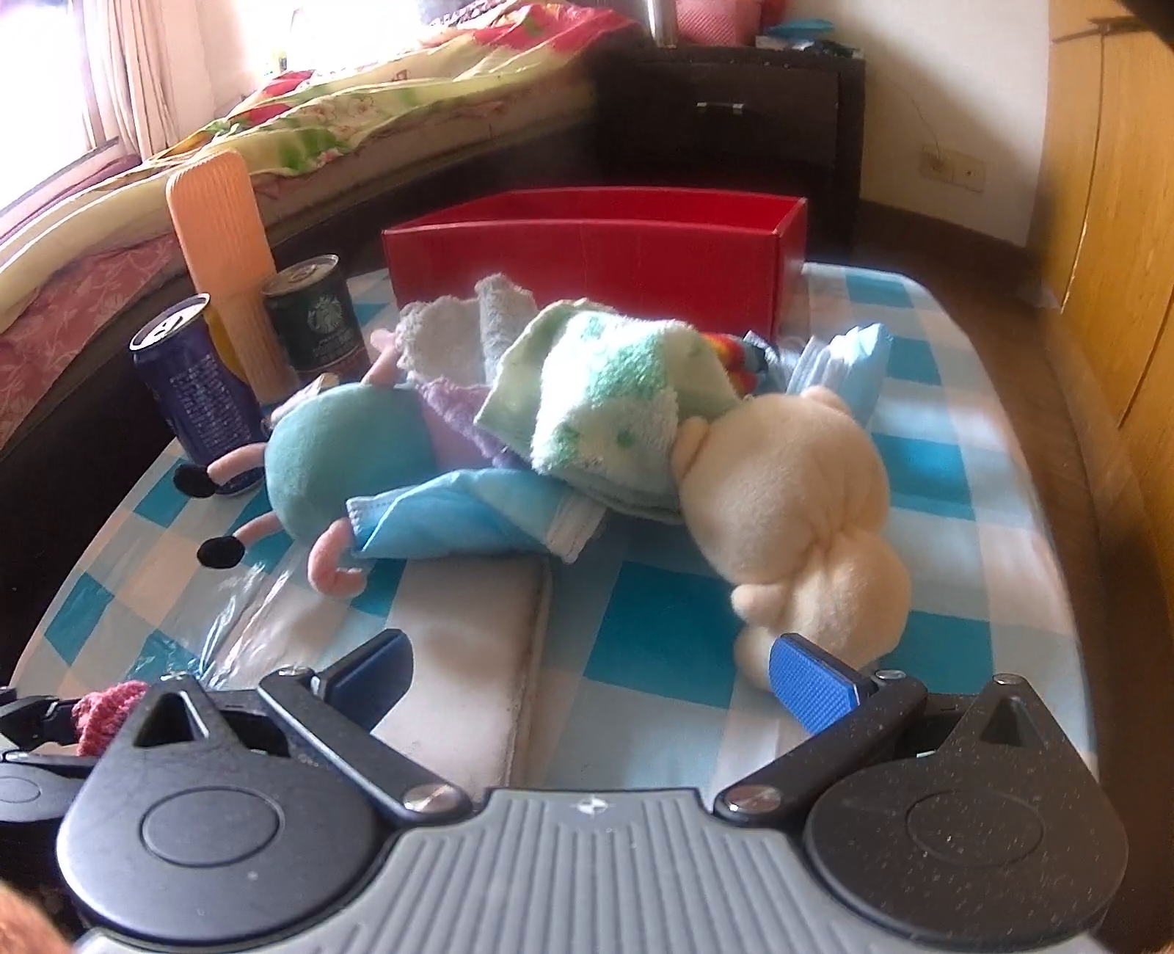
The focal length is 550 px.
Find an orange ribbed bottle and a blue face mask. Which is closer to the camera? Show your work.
Orange ribbed bottle: pixel (219, 243), depth ≈ 24.7 cm
Blue face mask: pixel (456, 521), depth ≈ 17.6 cm
Comparison: 17.6 < 24.7
Closer: blue face mask
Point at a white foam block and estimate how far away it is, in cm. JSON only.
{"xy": [469, 660], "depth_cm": 17.7}
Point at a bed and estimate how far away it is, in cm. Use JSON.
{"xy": [293, 124], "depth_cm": 45.9}
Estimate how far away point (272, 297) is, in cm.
26.1
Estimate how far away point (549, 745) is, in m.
0.172
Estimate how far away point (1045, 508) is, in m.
0.516
